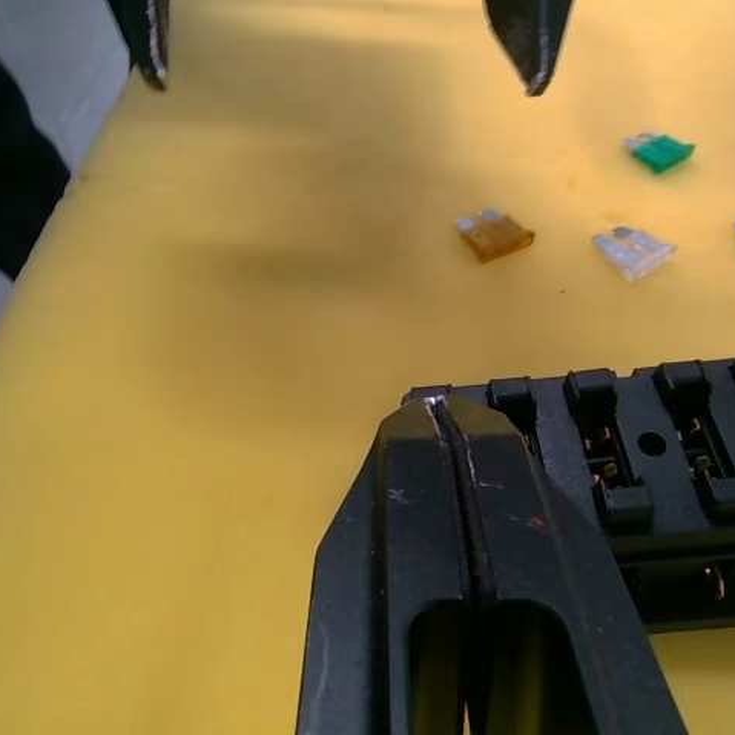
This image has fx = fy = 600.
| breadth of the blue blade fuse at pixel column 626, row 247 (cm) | 1.8 |
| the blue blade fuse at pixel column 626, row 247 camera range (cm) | 18.2 |
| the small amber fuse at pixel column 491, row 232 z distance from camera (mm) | 180 |
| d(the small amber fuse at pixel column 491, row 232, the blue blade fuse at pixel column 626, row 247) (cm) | 4.2 |
